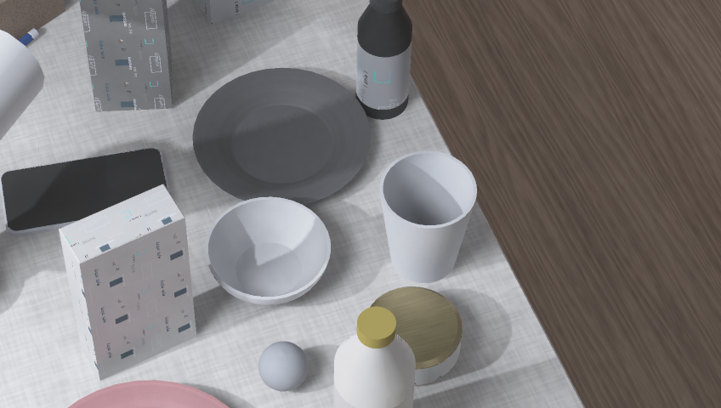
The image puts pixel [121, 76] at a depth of 1.79 m.
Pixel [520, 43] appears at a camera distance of 3.06 m.
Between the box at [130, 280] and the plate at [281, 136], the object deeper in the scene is the plate.
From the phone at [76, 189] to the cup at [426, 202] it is 0.32 m.
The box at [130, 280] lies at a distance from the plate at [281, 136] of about 0.30 m.
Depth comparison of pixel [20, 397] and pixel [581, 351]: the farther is pixel [581, 351].
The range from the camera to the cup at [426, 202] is 1.73 m.
